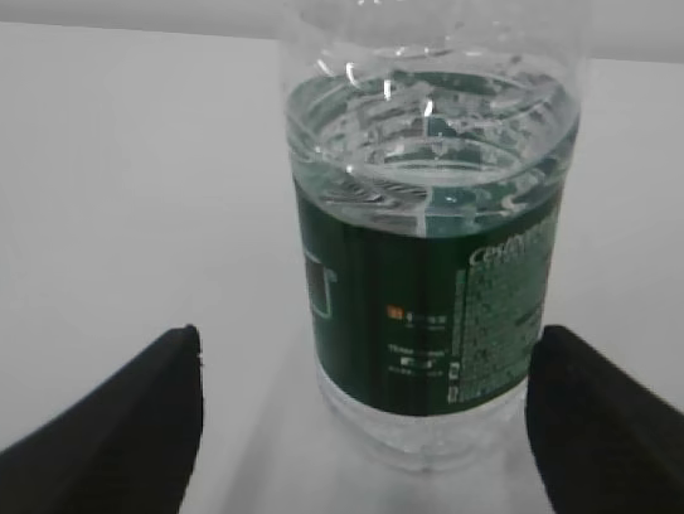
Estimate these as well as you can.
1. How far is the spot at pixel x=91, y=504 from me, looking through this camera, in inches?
3.0 in.
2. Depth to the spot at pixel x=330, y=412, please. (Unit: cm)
18.1 cm.
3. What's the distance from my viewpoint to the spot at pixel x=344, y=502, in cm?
16.0 cm.
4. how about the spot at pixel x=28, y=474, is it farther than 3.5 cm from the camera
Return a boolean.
True
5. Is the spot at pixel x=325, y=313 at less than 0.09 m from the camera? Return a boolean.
False
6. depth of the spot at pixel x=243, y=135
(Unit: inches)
12.1 in.
